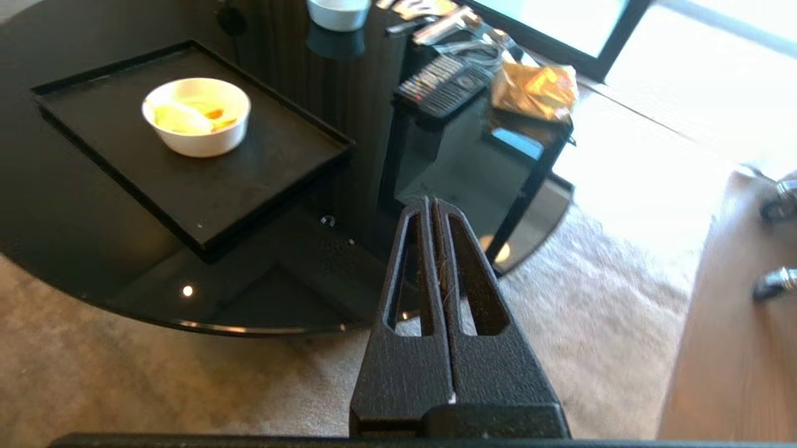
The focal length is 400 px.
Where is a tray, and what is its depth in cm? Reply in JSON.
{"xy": [208, 195], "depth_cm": 45.9}
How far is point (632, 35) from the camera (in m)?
1.705
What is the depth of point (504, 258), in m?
0.478
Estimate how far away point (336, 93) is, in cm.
62.2
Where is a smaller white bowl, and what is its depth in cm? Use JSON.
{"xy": [208, 145], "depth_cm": 48.3}
